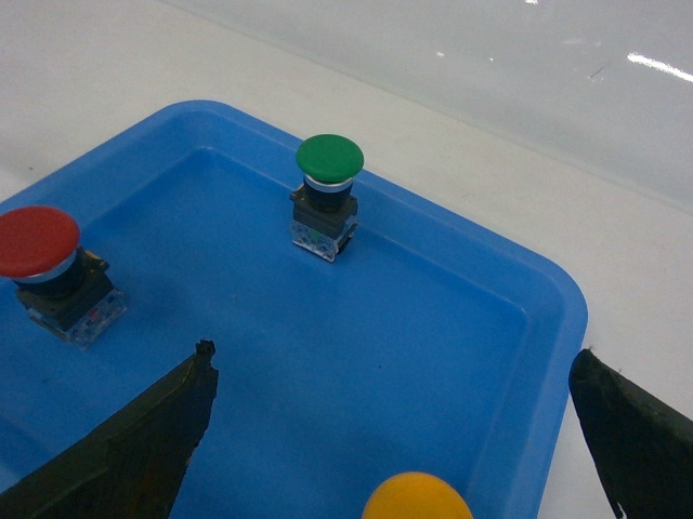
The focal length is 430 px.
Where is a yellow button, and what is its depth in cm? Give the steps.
Location: (417, 497)
Edge pixels: (371, 495), (460, 495)
Span in pixels = 460 − 371 = 89 px
Physical span ≈ 3.0 cm
Depth = focal length × physical span / span in pixels = 430 × 3.0 / 89 = 14.5 cm
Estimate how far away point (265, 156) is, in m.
0.33
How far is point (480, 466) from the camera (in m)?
0.22
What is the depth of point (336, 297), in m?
0.28
